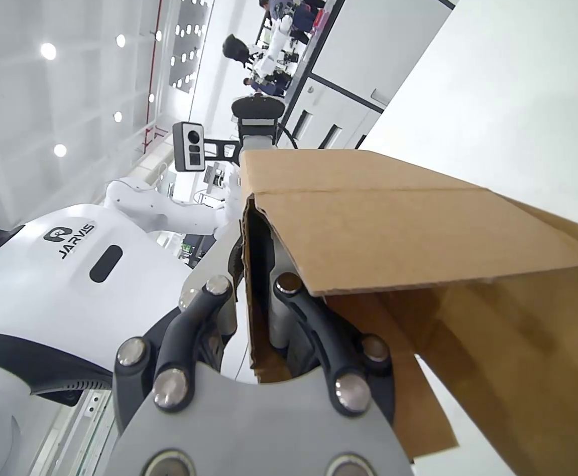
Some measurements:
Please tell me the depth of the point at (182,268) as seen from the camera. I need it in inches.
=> 18 in
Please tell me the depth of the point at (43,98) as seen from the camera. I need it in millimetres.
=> 2874 mm
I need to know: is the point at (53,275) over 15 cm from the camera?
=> yes
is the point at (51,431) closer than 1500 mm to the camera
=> no
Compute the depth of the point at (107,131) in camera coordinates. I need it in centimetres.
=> 429 cm
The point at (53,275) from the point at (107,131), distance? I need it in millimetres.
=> 5593 mm
